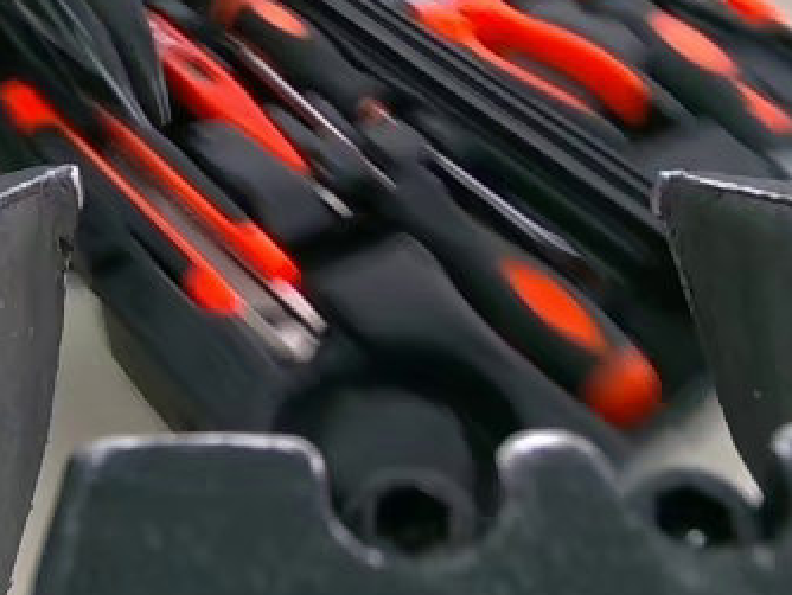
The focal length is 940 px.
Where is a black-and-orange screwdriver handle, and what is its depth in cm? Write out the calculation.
Pixel: (522, 299)
Edge pixels: (395, 193), (653, 409)
Span in pixels = √((653 − 395)² + (409 − 193)²) = 336 px
Real span ≈ 8.9 cm
Distance from the camera = focal length × real span ÷ span in pixels = 940 × 8.9 ÷ 336 = 24.9 cm
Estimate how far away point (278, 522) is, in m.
0.05
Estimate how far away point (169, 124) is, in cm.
29.0
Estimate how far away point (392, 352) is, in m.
0.23
